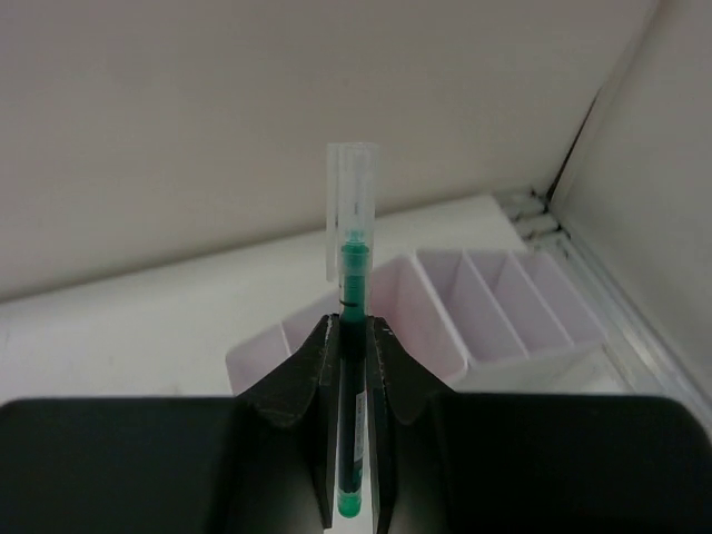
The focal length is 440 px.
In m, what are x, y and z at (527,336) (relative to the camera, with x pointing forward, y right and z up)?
(0.352, 0.142, -0.057)

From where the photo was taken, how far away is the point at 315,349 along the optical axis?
0.357ft

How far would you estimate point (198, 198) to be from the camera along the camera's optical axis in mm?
401

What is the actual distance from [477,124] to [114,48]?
323mm

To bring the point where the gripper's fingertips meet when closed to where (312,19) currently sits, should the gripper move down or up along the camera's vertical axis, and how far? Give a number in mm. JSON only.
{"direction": "up", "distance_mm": 193}

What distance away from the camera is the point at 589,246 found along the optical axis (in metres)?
0.535

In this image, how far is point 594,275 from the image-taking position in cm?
49.9

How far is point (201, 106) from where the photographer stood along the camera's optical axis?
1.081 feet

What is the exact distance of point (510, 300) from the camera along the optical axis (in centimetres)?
38.5

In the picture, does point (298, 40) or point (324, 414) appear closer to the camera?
point (324, 414)

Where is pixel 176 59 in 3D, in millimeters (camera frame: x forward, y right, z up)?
(297, -120, 141)

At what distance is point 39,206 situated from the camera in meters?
0.353

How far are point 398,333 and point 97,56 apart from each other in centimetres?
27.8

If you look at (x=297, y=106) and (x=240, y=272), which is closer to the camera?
(x=297, y=106)

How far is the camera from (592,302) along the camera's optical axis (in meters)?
0.474

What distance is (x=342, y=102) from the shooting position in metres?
0.368

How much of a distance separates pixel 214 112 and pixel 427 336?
0.233 metres

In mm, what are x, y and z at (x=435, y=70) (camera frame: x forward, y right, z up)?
(373, 71, 166)

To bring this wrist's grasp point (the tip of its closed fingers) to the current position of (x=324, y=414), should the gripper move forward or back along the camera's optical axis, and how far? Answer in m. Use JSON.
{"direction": "back", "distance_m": 0.059}

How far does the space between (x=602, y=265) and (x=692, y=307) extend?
103 millimetres

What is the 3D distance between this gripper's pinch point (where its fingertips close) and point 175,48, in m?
0.248

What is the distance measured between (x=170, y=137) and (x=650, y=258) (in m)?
0.489

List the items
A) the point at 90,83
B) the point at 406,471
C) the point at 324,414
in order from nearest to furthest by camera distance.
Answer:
1. the point at 406,471
2. the point at 324,414
3. the point at 90,83

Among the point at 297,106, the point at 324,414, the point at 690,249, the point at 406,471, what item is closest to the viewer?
the point at 406,471

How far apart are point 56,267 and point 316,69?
0.303 m

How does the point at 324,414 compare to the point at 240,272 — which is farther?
the point at 240,272

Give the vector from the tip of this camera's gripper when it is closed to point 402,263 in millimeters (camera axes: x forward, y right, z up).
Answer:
(177, 37, 22)
